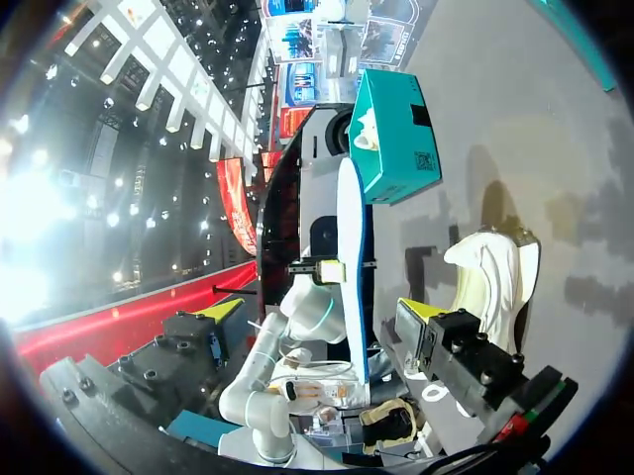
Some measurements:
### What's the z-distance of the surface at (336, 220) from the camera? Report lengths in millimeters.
341 millimeters.

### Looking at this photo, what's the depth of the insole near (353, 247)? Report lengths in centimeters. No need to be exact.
21 centimeters.

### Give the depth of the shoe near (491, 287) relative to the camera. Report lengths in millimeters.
159 millimeters.

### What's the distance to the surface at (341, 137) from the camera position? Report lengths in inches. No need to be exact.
108 inches.

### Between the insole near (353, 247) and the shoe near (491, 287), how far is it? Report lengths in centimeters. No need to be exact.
16 centimeters.

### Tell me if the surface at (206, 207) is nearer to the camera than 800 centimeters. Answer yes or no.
Yes.

